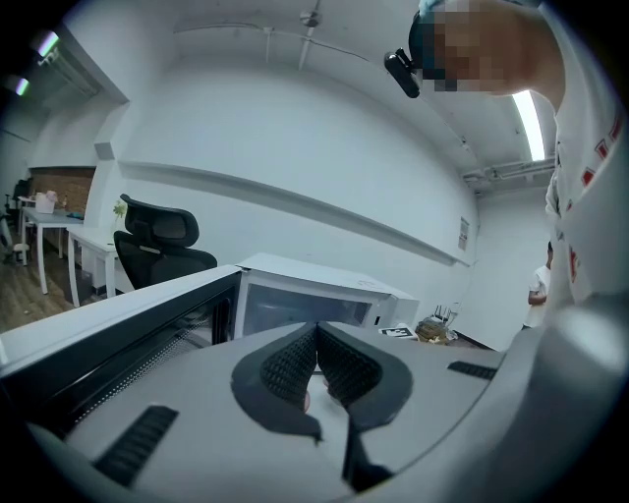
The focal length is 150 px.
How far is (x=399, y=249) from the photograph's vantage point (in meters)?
1.731

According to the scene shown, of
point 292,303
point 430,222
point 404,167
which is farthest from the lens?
point 430,222

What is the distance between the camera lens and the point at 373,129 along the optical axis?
1.336 metres

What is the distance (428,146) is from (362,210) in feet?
5.589

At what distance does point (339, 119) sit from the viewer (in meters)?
1.224

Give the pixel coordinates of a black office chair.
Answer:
[158, 241]

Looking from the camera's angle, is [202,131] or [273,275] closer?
[273,275]

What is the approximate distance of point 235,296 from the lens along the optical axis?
0.240 m

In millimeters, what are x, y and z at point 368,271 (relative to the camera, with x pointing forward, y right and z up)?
(1627, 611, -234)

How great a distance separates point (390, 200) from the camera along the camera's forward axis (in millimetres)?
1458

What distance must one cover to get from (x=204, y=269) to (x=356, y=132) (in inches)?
69.71

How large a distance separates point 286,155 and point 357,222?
957 millimetres

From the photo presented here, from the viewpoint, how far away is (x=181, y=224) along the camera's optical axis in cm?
41.2

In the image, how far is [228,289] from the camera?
0.680ft

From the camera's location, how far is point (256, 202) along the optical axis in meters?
1.252

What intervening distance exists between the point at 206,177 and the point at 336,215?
1297 millimetres

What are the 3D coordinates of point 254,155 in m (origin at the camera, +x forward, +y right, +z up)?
(1.069, -0.505, 0.802)

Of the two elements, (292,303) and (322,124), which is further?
(322,124)
